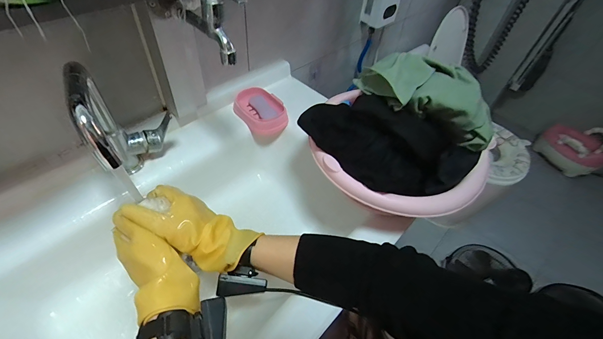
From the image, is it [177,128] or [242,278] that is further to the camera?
[177,128]

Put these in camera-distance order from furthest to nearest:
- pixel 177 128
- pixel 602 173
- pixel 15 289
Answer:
pixel 602 173, pixel 177 128, pixel 15 289

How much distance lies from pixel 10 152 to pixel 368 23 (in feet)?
3.123

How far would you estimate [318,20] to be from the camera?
2.769 ft

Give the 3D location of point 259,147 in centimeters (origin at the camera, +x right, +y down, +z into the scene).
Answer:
(-9.9, -5.1, 68.1)

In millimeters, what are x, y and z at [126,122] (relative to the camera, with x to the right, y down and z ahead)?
(-344, -91, 563)

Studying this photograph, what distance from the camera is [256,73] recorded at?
759 mm

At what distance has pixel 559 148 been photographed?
1511 millimetres

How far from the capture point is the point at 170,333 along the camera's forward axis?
324 millimetres

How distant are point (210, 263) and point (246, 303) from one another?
151 millimetres

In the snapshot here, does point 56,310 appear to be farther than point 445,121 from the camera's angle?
Yes

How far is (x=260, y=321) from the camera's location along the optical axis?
19.19 inches

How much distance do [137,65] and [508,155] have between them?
135.3 centimetres

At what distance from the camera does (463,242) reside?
140.6cm

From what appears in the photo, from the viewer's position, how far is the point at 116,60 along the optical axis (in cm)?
49.5

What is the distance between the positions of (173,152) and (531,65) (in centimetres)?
155.2

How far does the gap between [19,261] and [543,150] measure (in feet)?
6.873

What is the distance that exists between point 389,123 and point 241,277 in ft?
1.006

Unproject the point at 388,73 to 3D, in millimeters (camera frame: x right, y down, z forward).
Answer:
(122, -134, 404)

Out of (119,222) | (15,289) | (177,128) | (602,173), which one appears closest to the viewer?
(119,222)

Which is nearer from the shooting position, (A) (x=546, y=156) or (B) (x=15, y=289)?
(B) (x=15, y=289)

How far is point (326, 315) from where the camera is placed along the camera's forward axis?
0.404 m

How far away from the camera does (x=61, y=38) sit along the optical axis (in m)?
0.423
